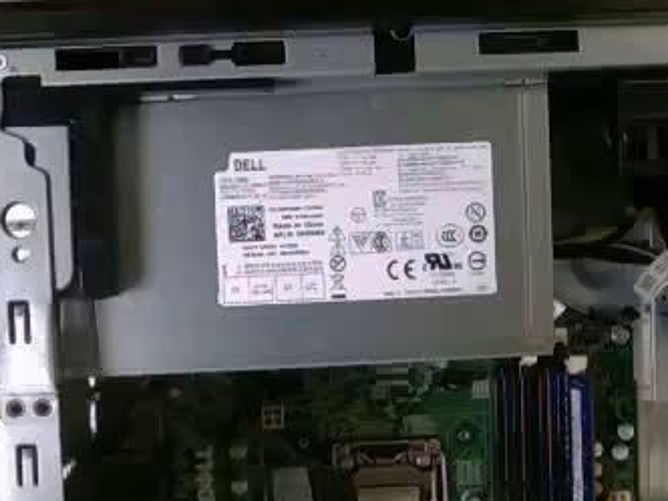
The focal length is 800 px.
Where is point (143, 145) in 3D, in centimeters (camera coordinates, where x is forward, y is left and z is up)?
(21.7, 5.3, 2.9)

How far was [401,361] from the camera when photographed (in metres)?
0.23

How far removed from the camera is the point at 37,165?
0.20m

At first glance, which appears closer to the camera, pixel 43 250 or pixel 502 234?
pixel 43 250

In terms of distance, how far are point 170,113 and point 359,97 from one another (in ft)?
0.17

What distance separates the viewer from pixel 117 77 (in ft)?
0.68

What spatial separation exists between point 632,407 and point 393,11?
254 millimetres

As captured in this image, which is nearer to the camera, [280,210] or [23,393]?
[23,393]

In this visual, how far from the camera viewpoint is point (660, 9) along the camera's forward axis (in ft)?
0.73

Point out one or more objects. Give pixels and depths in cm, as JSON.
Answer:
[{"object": "processor", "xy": [383, 483], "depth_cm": 36.8}]

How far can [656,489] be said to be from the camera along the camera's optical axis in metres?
0.40

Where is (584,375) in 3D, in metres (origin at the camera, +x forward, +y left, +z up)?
(0.357, -0.108, -0.055)

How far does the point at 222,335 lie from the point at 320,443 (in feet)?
0.54

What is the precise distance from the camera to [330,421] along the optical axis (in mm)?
368

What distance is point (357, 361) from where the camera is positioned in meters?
0.23

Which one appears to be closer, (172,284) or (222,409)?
(172,284)

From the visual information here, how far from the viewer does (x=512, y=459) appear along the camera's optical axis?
37.3 cm

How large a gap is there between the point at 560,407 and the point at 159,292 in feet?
0.71
